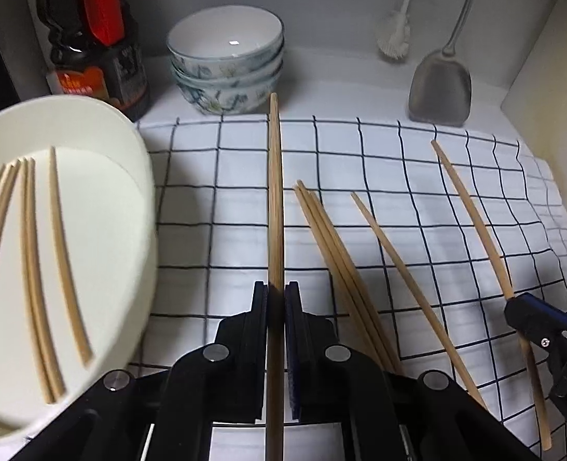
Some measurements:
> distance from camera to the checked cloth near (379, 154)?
30.9 cm.
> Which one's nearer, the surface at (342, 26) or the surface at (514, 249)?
The surface at (514, 249).
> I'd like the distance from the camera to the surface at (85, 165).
24.6 cm.
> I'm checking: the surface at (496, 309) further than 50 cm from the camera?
No.
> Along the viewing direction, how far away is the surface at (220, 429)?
17.7 cm.
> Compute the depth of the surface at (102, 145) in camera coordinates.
24.2 cm.
